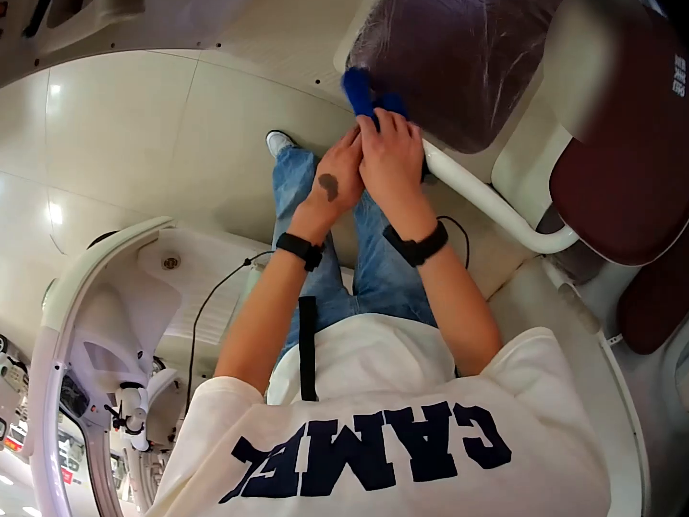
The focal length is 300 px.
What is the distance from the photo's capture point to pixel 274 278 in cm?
35.1

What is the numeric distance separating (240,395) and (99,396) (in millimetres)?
1101

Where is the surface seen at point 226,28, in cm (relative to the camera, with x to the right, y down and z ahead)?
(-30.0, -66.8, 60.3)

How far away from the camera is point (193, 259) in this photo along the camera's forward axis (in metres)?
1.10

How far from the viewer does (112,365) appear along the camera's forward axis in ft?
2.43

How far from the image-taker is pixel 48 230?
1.11 metres

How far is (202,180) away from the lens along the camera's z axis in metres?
1.29

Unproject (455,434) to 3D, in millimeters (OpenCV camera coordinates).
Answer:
(105, 151, 214)

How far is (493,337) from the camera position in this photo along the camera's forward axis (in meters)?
0.36

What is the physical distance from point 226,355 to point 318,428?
0.502ft

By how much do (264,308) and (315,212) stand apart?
0.464 ft

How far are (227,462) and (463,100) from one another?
63.4cm

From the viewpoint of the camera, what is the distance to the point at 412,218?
14.04 inches

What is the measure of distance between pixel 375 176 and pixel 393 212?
51 millimetres

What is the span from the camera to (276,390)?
47.9cm

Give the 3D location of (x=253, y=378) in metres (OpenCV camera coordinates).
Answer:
(-0.109, 0.149, 0.331)

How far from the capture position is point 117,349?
0.72 metres

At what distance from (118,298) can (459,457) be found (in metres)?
1.16
